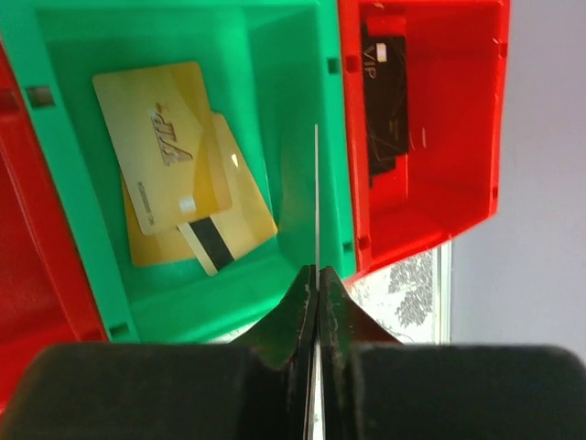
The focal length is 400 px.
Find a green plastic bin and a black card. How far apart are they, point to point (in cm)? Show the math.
Green plastic bin: pixel (68, 165), depth ≈ 13.2 cm
Black card: pixel (386, 101), depth ≈ 28.4 cm
Gap in the image plane ≈ 14.9 cm
Depth gap = 28.4 - 13.2 = 15.2 cm
Straight-line distance = √(gap in the image plane² + depth gap²) = √(14.9² + 15.2²) = 21.3 cm
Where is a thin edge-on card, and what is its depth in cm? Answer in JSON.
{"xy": [317, 202], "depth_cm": 20.5}
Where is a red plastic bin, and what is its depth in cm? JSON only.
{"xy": [460, 138], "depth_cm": 26.9}
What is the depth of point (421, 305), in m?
0.38
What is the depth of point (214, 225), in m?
0.24
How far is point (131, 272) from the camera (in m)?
0.23
